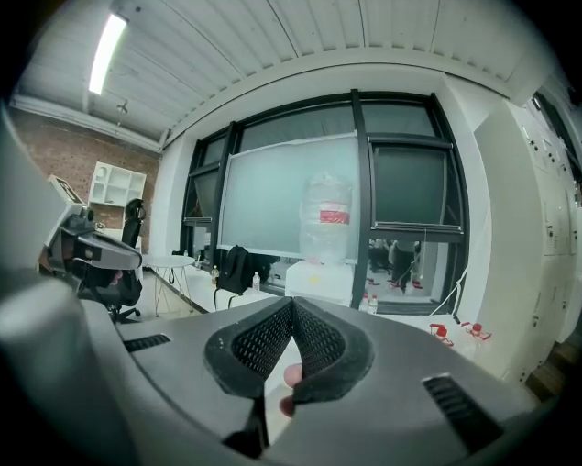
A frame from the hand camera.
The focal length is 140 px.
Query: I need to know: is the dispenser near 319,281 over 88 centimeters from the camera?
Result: no
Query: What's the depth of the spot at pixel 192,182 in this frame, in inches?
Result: That's 80.4 inches.
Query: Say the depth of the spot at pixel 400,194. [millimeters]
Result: It's roughly 962 millimeters from the lens.
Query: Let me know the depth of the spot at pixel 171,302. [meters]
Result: That's 1.403 meters.
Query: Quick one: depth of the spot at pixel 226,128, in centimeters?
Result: Depth: 178.9 centimeters.
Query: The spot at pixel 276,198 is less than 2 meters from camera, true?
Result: yes
